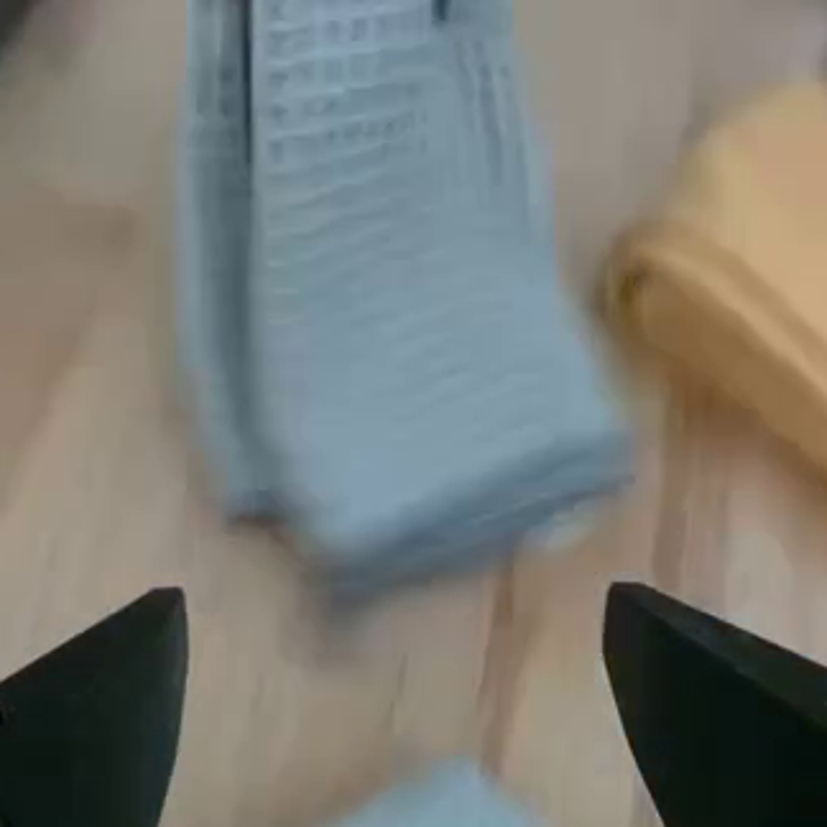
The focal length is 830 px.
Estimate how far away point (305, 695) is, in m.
0.218
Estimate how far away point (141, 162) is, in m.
0.282
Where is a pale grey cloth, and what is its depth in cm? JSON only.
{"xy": [407, 417], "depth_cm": 23.3}
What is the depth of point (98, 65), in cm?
29.7
